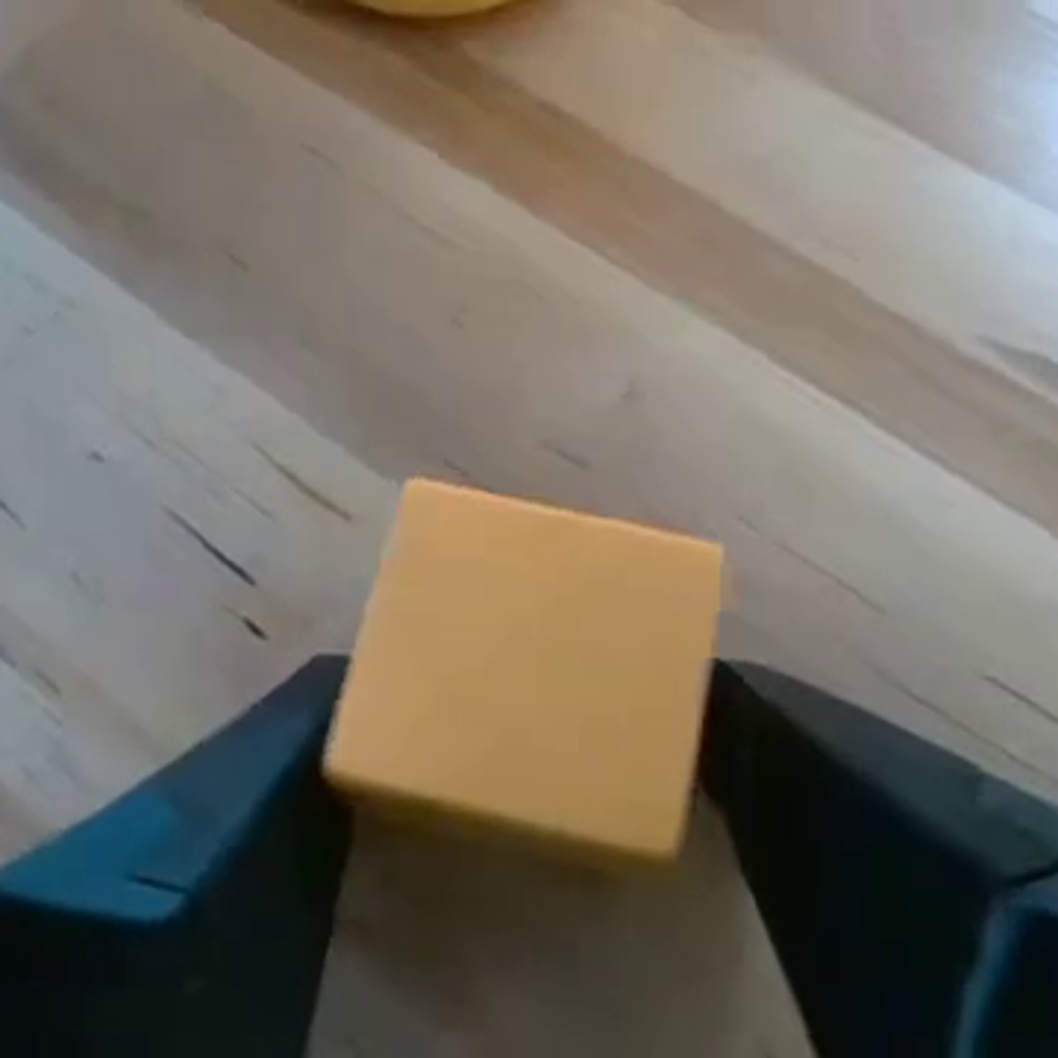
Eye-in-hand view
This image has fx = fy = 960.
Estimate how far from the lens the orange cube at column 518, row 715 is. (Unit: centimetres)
approximately 8.5 cm
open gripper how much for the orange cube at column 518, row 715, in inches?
approximately 1.2 in
